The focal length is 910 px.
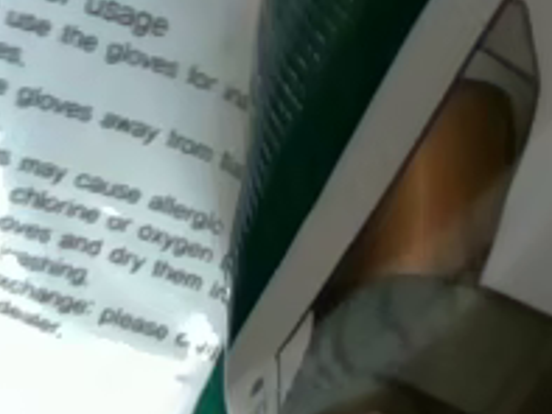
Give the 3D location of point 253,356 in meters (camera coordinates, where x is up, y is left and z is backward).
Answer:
(-0.016, 0.002, -0.098)

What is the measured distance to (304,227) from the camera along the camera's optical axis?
9.4 cm

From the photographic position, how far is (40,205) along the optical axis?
10.7cm

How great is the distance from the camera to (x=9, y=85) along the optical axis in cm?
10.4

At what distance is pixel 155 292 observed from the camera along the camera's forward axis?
10.8 cm

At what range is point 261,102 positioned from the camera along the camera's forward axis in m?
0.10

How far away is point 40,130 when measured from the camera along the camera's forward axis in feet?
0.34

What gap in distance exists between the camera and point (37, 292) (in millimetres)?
112

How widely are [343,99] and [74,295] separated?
43mm

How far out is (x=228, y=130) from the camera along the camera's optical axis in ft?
0.33

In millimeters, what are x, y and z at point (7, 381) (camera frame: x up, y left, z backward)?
(-22, 34, -118)

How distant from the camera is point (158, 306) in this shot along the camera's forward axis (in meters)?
0.11

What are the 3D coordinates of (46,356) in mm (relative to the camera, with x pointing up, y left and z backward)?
(-19, 28, -115)
